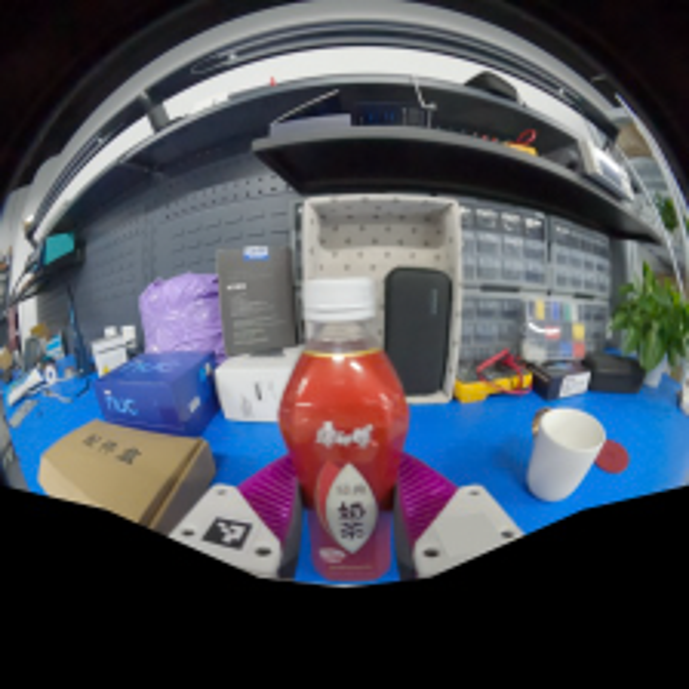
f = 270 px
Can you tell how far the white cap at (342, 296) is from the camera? Estimated at 10 cm.
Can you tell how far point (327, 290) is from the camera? Estimated at 10 cm.
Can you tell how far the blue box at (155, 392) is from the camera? Estimated at 30 cm.
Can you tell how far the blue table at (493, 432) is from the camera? Estimated at 35 cm.
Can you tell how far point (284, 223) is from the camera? Estimated at 64 cm.
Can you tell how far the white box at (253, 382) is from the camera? Estimated at 40 cm.
